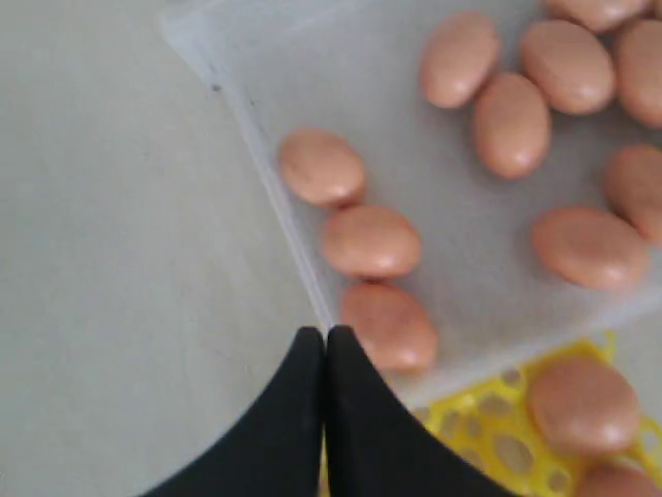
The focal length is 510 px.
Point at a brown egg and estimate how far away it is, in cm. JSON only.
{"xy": [566, 61], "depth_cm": 28.2}
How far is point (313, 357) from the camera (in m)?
0.099
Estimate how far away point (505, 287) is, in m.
0.315
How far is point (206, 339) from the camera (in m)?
0.331
